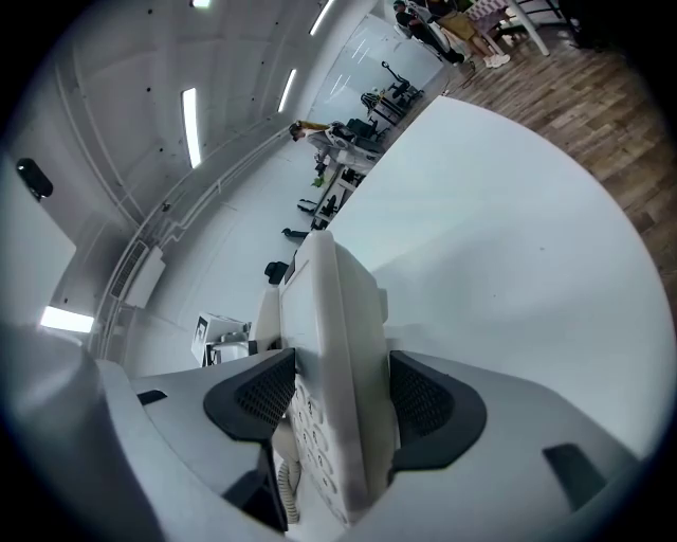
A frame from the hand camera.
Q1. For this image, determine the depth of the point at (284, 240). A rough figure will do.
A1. 314 centimetres.

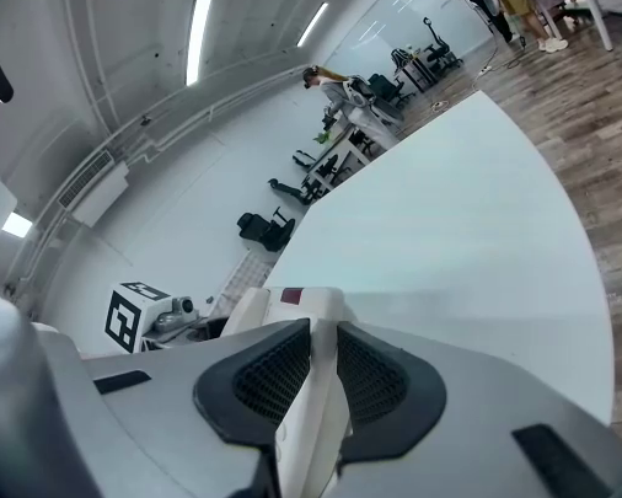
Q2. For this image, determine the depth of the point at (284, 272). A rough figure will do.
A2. 48 centimetres.

